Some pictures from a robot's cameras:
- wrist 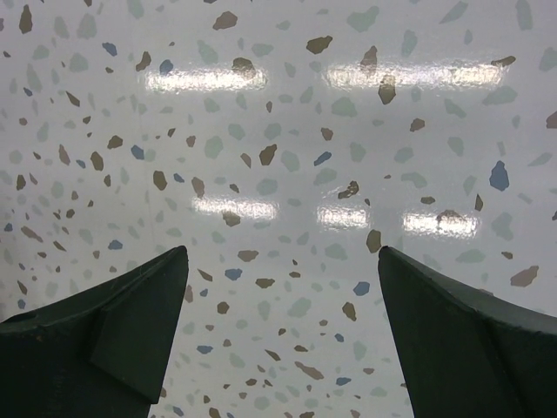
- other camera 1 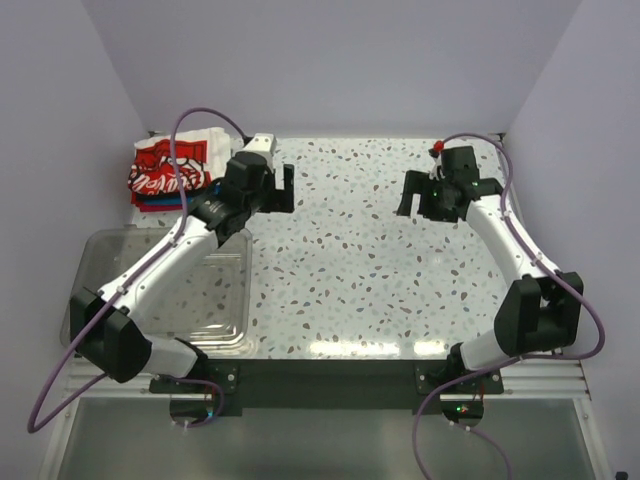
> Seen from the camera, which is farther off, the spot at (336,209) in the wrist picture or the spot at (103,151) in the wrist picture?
The spot at (103,151) in the wrist picture.
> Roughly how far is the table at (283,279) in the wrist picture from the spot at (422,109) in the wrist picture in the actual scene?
18.4 centimetres.
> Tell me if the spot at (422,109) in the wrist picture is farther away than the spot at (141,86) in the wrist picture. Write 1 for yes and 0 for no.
0
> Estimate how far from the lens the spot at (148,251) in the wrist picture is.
35.1 centimetres.
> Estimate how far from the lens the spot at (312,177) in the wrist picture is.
28.3 centimetres.
